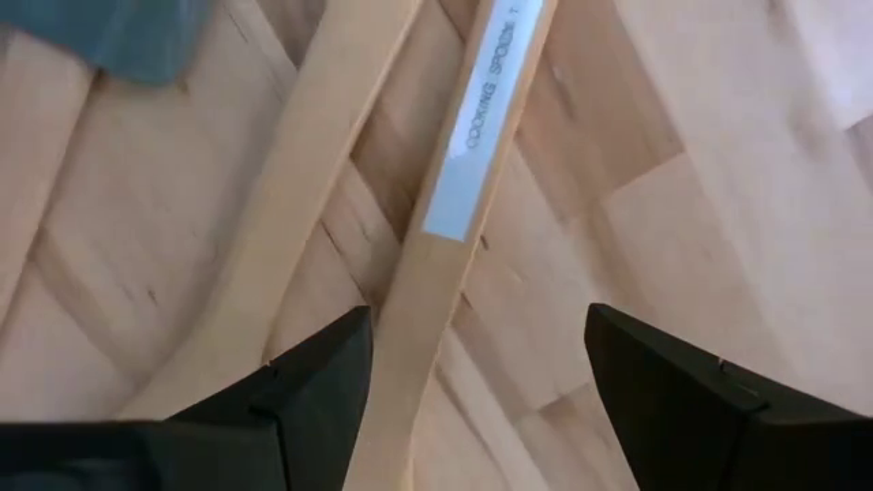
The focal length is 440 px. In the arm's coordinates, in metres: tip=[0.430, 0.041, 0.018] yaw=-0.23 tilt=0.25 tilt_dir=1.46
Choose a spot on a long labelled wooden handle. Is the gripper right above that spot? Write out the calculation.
Long labelled wooden handle: pixel (457, 205)
Going straight down, the gripper lands at: (483, 293)
Gap right in the image: about -0.008 m
Gap up in the image: about 0.027 m
Image right, in the arm's axes = (cos(yaw), sin(yaw)) = (cos(-0.23), sin(-0.23)) = (0.974, -0.228)
Image up, in the arm's axes = (-sin(yaw), cos(yaw)) = (0.228, 0.974)
Move = gap right * image right + gap up * image up = -0.008 * (0.974, -0.228) + 0.027 * (0.228, 0.974) = (-0.002, 0.028) m
New position = tip + move = (0.430, 0.041) + (-0.002, 0.028) = (0.428, 0.069) m
Length of the move = sqrt((-0.002)^2 + 0.028^2) = 0.028 m
Lined up (within 0.02 m)? 0.028 >= 0.02, so no
